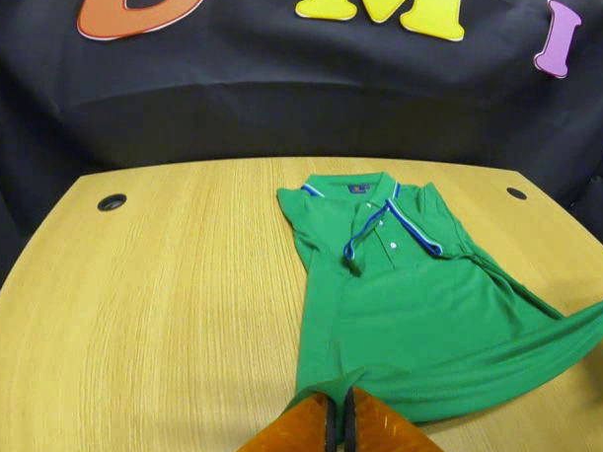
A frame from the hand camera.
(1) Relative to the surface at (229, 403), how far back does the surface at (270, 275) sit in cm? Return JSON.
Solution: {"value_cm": 12.3}
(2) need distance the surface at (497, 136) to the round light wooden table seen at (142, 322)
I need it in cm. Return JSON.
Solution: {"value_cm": 78.7}
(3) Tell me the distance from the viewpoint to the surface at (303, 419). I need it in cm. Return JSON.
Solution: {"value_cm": 10.3}
